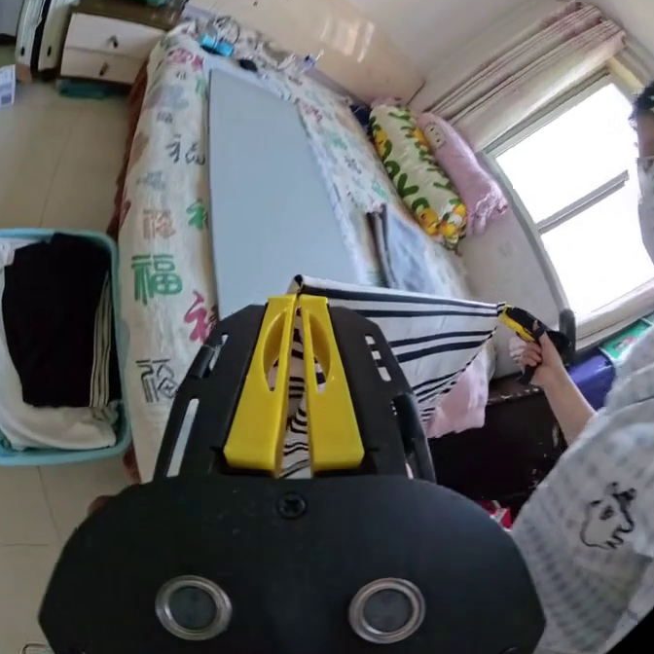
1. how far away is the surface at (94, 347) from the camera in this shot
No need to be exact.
0.41 m
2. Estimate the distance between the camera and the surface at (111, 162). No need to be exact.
0.74 m
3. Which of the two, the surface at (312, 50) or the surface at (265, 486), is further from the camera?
The surface at (312, 50)
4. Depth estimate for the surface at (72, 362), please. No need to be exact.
0.38 m
